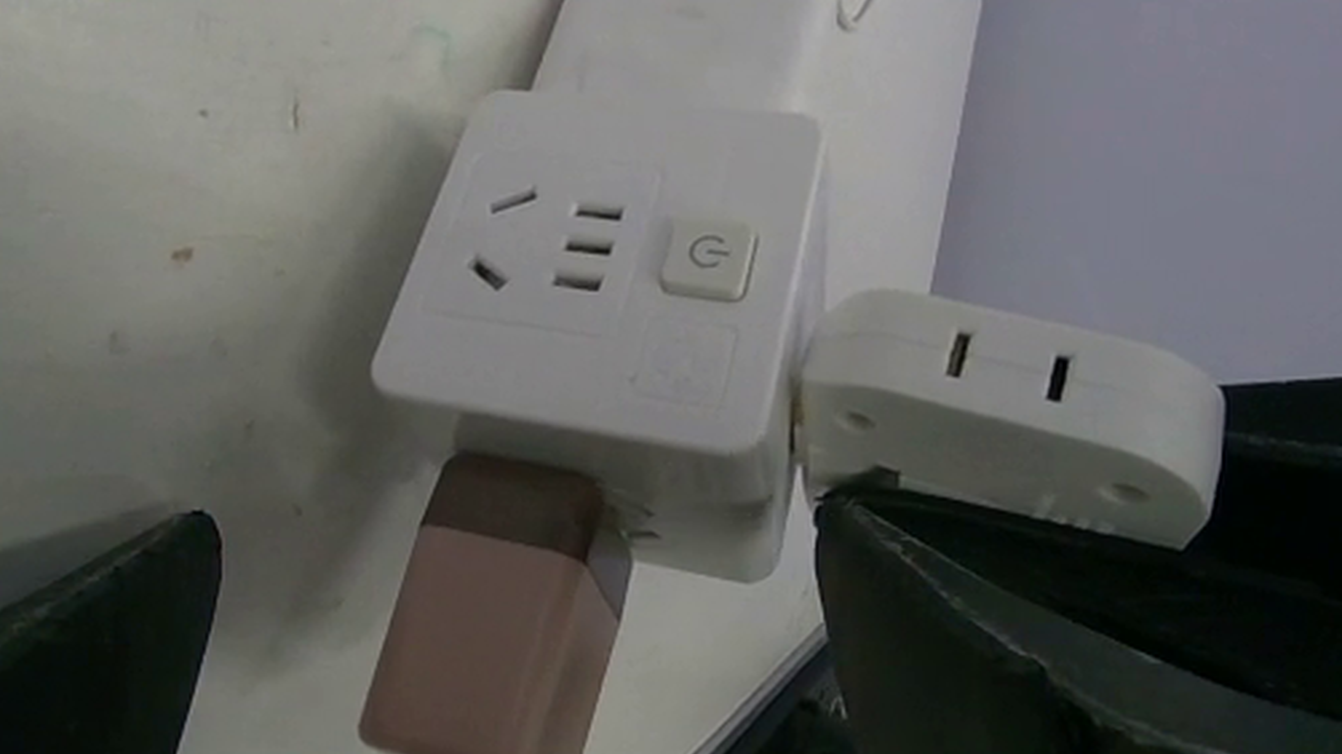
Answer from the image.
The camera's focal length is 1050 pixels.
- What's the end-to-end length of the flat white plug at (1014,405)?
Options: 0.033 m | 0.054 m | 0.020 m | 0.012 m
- 0.054 m
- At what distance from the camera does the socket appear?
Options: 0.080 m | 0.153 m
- 0.153 m
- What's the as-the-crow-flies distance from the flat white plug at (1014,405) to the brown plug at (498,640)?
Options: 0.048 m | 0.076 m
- 0.076 m
